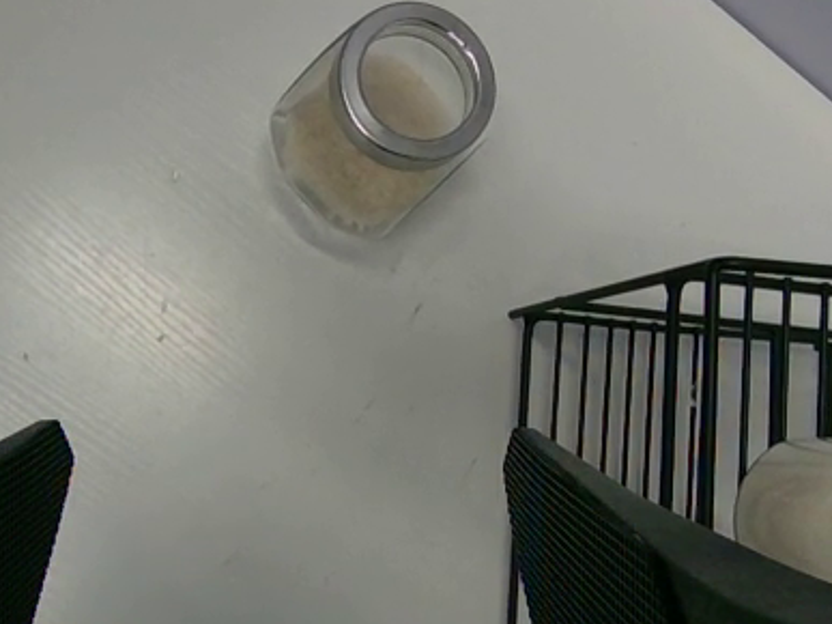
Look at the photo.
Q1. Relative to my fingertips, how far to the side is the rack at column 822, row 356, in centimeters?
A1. right 27.3 cm

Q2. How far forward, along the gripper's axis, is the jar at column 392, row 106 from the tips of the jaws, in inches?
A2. 8.4 in

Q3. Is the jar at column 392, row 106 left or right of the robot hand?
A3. right

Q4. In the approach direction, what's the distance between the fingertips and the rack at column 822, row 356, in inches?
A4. 7.8 in

